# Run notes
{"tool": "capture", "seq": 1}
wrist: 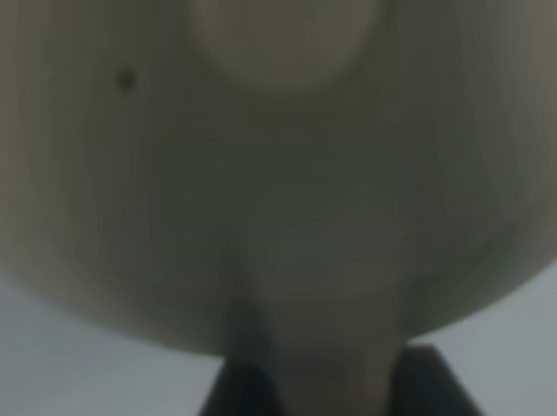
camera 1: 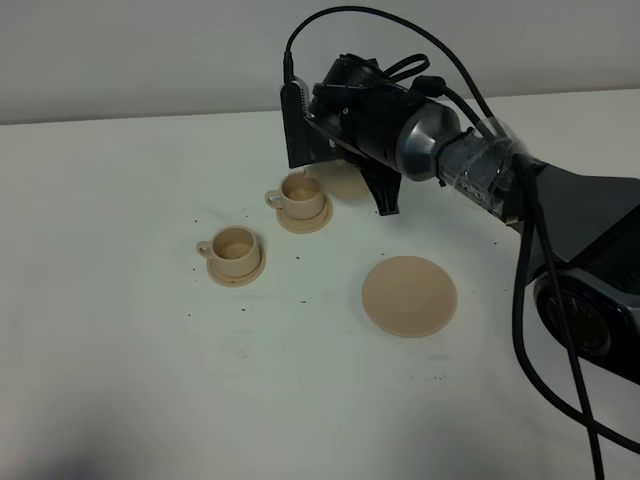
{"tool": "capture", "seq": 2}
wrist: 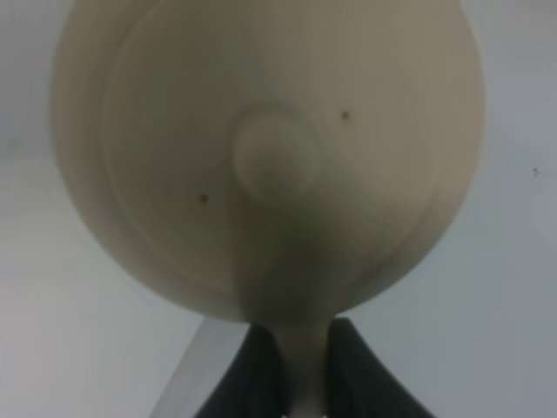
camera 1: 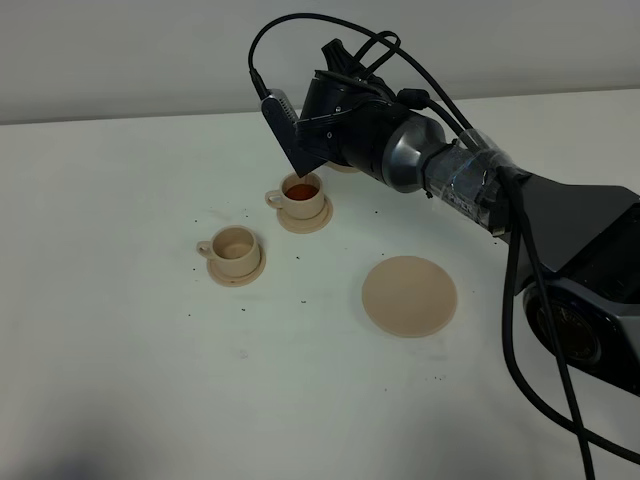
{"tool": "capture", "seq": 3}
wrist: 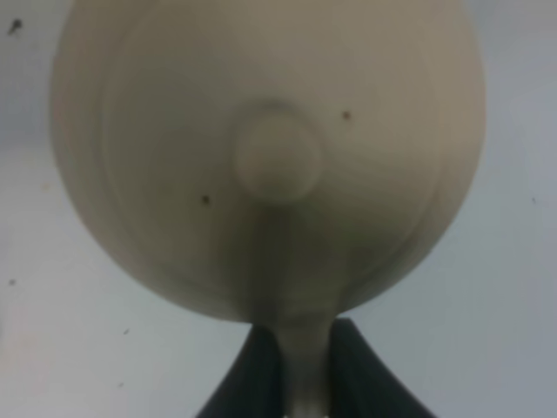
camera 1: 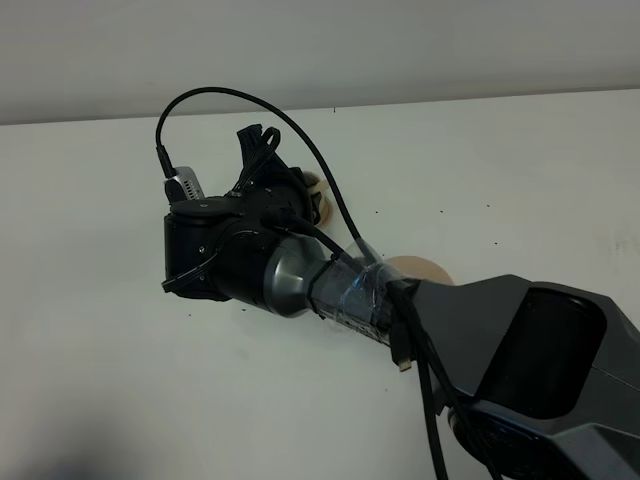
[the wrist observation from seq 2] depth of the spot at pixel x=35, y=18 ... 16 cm
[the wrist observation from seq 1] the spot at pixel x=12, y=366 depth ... 23 cm
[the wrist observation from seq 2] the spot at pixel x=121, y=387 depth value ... 40 cm
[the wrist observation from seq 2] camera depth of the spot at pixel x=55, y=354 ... 30 cm
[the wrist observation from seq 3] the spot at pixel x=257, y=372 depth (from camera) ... 9 cm
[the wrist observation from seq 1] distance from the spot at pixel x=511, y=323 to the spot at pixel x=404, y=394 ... 24 cm
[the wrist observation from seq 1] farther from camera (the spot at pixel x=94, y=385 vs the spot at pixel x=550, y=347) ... The spot at pixel x=550, y=347
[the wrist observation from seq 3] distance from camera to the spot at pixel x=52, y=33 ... 15 cm
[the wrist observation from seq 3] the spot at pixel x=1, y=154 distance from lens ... 16 cm
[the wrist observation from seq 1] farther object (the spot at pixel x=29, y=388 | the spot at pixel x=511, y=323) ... The spot at pixel x=511, y=323
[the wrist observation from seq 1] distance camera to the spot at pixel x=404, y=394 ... 10 cm
